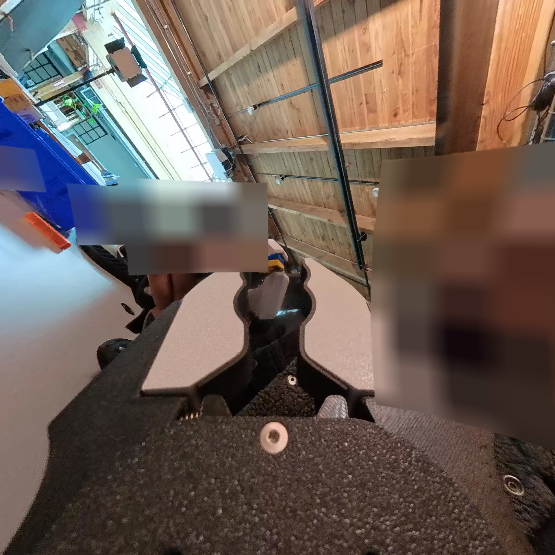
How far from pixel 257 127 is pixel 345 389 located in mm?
5106

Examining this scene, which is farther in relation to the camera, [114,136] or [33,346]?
[114,136]

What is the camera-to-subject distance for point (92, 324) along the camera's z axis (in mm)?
317

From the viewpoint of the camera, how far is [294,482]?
43 mm

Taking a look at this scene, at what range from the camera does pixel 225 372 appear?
67mm

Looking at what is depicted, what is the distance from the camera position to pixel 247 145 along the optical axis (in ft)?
15.506

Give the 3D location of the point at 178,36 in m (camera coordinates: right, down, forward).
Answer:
(-1.694, -4.129, 3.985)

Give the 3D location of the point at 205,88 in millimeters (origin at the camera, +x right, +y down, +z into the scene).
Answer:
(-1370, -3587, 4422)

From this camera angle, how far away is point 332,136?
270.1 cm

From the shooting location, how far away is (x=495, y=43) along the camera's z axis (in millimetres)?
1284

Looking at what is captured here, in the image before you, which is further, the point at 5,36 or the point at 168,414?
the point at 5,36

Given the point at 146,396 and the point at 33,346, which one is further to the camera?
the point at 33,346

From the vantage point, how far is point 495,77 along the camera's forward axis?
1371mm

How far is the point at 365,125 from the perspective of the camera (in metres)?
2.782

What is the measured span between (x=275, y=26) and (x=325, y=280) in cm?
359.0

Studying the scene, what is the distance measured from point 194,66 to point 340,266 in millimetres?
4629

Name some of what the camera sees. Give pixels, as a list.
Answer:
- blue bin [45, 156]

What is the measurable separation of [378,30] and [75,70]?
5.991 meters
